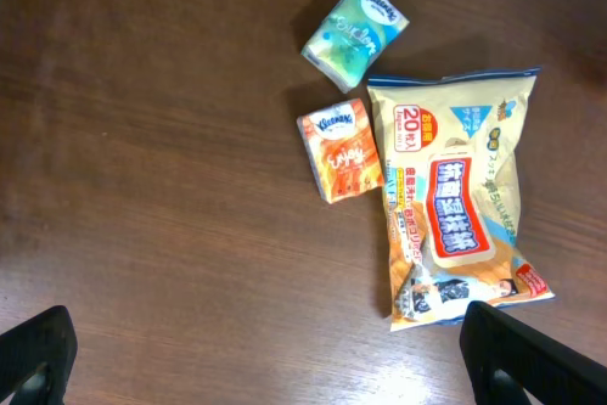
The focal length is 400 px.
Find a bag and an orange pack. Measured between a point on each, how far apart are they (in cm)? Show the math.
Bag: pixel (449, 121), depth ≈ 31.9 cm
Orange pack: pixel (336, 131), depth ≈ 31.1 cm
Difference in the image plane ≈ 9.4 cm
Depth difference = 31.9 − 31.1 = 0.8 cm
Total distance = √(difference in the image plane² + depth difference²) = √(9.4² + 0.8²) = 9.4 cm
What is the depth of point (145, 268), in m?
0.335
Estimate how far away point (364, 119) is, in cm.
31.3
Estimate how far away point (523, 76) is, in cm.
32.3
